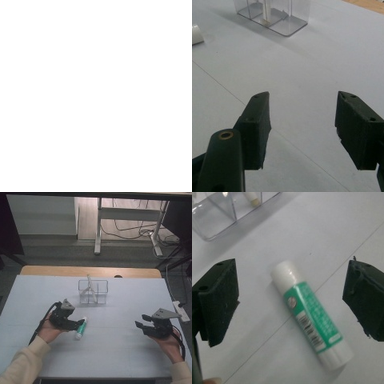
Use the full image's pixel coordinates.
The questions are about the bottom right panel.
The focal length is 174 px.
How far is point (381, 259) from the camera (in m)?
0.195
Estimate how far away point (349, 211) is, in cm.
22.4
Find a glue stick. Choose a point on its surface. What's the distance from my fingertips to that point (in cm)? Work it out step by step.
Where the fingertips would meet: at (287, 280), depth: about 10.8 cm
Glue stick: at (312, 313), depth: about 13.9 cm
Forward = object depth - fingertip depth = 13.9 - 10.8 = 3.1 cm
Right of the fingertips: about 2.1 cm
Down from the fingertips: about 2.5 cm
Straight-line distance = sqrt(forward^2 + right^2 + down^2) = sqrt(3.1^2 + 2.1^2 + 2.5^2) = 4.5 cm
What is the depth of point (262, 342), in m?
0.153
